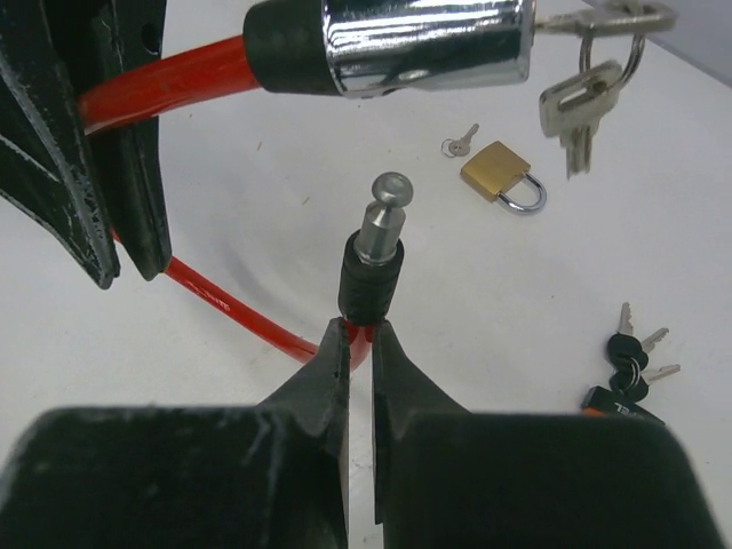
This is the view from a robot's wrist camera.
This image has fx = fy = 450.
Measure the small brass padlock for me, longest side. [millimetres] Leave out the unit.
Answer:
73
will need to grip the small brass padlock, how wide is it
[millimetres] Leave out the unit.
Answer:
46
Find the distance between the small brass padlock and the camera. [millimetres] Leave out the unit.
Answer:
381
